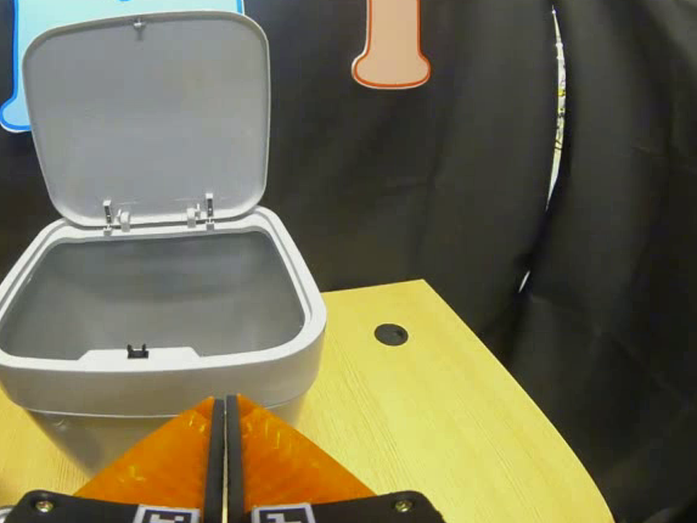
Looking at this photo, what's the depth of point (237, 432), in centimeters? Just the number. 11.1
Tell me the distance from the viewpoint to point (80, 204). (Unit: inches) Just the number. 9.2
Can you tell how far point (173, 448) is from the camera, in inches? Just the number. 3.7
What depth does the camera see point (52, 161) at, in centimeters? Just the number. 20.5
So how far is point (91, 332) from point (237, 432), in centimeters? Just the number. 26.2
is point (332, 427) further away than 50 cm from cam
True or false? False
